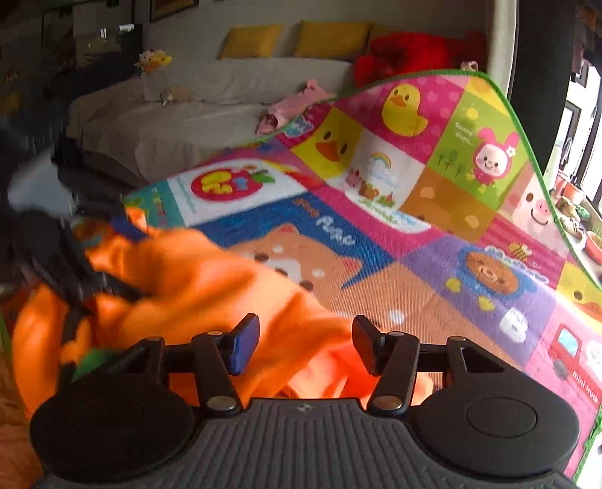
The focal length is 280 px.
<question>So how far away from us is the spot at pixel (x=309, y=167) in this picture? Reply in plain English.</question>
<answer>I'd say 0.743 metres.</answer>
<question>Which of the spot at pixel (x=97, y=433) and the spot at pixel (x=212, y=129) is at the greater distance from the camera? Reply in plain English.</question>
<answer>The spot at pixel (x=212, y=129) lies farther out.</answer>
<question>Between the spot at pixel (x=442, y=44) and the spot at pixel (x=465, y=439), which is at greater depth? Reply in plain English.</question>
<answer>The spot at pixel (x=442, y=44) is further.</answer>
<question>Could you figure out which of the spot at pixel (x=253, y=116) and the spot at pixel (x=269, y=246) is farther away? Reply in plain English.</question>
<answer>The spot at pixel (x=253, y=116) is further.</answer>
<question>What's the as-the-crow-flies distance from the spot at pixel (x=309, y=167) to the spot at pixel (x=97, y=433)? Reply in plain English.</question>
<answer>I get 0.758 metres.</answer>
